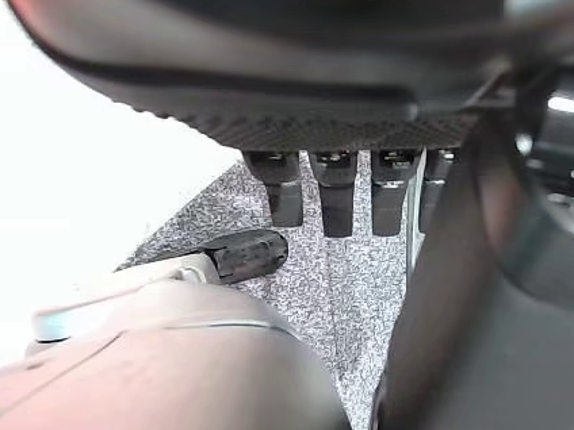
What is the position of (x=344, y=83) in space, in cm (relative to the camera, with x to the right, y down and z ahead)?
(0.9, -1.9, 6.1)

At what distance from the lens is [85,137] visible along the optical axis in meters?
0.618

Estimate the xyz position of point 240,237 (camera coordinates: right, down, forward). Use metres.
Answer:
(-0.068, 0.035, 0.628)

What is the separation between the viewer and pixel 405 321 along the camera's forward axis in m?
0.082

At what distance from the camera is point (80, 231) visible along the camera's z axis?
2.001 ft

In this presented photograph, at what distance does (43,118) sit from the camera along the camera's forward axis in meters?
0.615

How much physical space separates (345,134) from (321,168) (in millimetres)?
61

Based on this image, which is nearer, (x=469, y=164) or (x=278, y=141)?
(x=469, y=164)

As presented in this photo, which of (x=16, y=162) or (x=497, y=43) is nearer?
(x=497, y=43)

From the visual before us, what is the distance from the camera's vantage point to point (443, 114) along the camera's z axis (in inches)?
2.51

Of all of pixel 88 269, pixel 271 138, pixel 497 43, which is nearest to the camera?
pixel 497 43

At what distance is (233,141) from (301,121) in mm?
19

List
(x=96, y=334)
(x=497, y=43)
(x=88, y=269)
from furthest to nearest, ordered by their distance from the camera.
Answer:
(x=88, y=269) > (x=96, y=334) > (x=497, y=43)

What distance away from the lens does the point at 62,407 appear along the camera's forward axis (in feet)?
0.321

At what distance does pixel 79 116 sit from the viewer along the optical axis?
61.9cm

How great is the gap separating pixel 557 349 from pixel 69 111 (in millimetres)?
668

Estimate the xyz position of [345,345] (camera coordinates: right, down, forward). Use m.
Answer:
(0.091, 0.204, 0.619)

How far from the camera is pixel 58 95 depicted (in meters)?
0.619

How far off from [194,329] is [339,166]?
7.7 cm

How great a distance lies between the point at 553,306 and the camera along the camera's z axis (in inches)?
2.12

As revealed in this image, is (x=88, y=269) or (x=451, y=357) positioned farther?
(x=88, y=269)

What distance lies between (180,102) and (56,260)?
612 mm

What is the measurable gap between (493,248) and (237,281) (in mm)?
579
